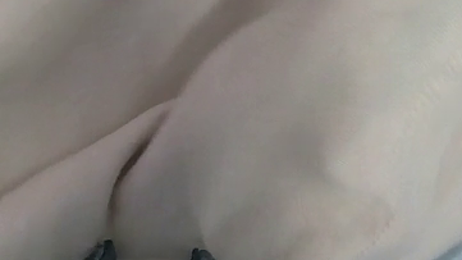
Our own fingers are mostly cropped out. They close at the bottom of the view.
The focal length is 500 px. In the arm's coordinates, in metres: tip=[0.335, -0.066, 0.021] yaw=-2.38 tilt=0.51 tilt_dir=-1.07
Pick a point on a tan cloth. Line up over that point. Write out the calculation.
Tan cloth: at (309, 83)
Where the gripper would land: (150, 251)
Offset right in the image ≈ 0.045 m
Offset up in the image ≈ 0.051 m
Image right, in the arm's axes = (cos(yaw), sin(yaw)) = (cos(-2.38), sin(-2.38)) = (-0.724, -0.690)
Image up, in the arm's axes = (-sin(yaw), cos(yaw)) = (0.690, -0.724)
Move = offset right × image right + offset up × image up = 0.045 × (-0.724, -0.690) + 0.051 × (0.690, -0.724) = (0.003, -0.068) m
Goal = tip + move = (0.335, -0.066) + (0.003, -0.068) = (0.338, -0.134) m
Distance to move = √(0.003² + (-0.068)²) = 0.068 m
Lined up before the move (within 0.02 m)? 0.068 ≥ 0.02, so no
